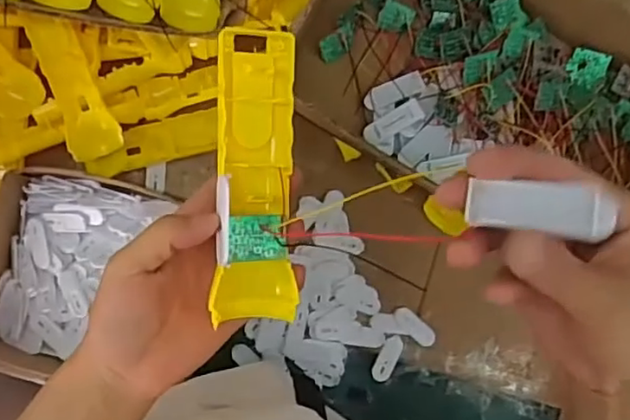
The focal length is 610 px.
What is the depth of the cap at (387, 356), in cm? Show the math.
Edge pixels: (398, 335), (376, 381)
Real size ≈ 5.3 cm
Apparent size = √((398 - 376)² + (381 - 335)²) = 51 px
Distance from the camera = focal length × real size / apparent size = 610 × 5.3 / 51 = 63.4 cm
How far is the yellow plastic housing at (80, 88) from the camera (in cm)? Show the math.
Edge pixels: (36, 15), (88, 161)
Real size ≈ 14.6 cm
Apparent size = √((88 - 36)² + (161 - 15)²) = 155 px
Distance from the camera = focal length × real size / apparent size = 610 × 14.6 / 155 = 57.5 cm
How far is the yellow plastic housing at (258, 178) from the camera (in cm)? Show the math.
Edge pixels: (254, 29), (254, 317)
Real size ≈ 16.0 cm
Apparent size = 317 - 29 = 288 px
Distance from the camera = focal length × real size / apparent size = 610 × 16.0 / 288 = 33.9 cm
